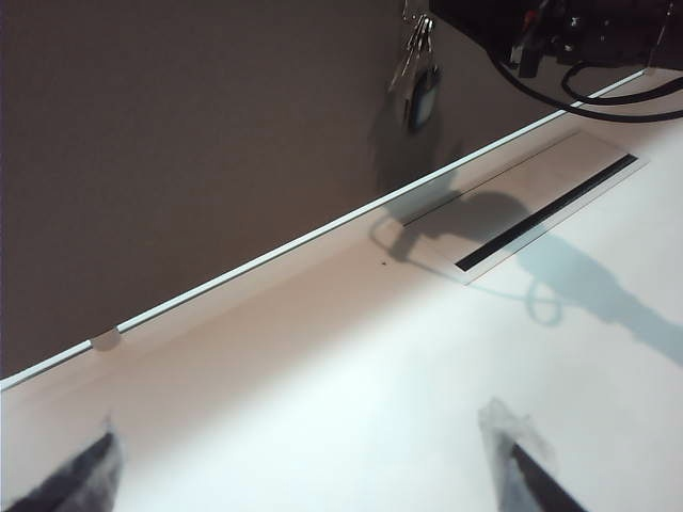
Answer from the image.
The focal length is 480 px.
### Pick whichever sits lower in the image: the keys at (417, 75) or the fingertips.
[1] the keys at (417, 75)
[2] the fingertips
[2] the fingertips

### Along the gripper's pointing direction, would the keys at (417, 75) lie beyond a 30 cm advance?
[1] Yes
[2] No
[1] Yes

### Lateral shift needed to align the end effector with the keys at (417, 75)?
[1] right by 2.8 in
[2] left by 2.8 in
[1] right by 2.8 in

